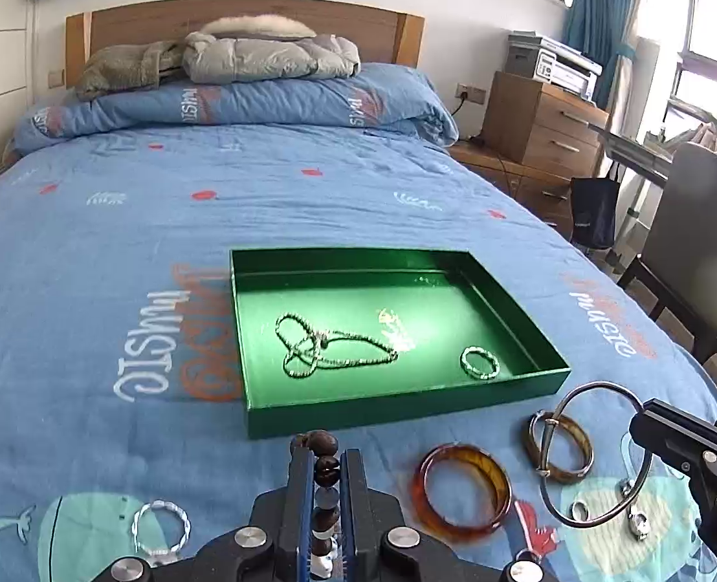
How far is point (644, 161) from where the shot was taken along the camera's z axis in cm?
120.6

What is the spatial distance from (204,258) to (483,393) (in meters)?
0.343

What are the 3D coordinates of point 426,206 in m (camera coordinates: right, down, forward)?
(0.130, -0.162, 0.741)

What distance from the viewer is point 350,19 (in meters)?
1.463

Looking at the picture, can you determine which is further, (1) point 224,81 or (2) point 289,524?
(1) point 224,81

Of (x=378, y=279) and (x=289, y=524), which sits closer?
(x=289, y=524)

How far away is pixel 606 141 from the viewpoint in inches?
54.85

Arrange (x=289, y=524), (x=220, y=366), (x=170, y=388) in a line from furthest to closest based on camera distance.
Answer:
1. (x=220, y=366)
2. (x=170, y=388)
3. (x=289, y=524)

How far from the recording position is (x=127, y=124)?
1055mm

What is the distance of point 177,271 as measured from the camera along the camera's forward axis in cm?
42.2

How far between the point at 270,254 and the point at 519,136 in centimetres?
168.1

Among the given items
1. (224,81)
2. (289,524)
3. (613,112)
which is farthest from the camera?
(613,112)

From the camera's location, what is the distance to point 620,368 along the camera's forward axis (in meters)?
0.414

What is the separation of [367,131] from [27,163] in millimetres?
1082

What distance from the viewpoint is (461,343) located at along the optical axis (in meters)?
0.397

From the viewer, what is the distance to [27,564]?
141 millimetres

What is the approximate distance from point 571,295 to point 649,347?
0.496 feet

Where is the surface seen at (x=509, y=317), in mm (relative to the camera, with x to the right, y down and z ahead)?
(173, 26, 434)

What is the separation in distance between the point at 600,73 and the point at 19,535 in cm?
249.7

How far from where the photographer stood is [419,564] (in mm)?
64

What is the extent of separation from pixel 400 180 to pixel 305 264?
0.503 metres

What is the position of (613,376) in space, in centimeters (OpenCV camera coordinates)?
(30.9, 8.8, 40.0)
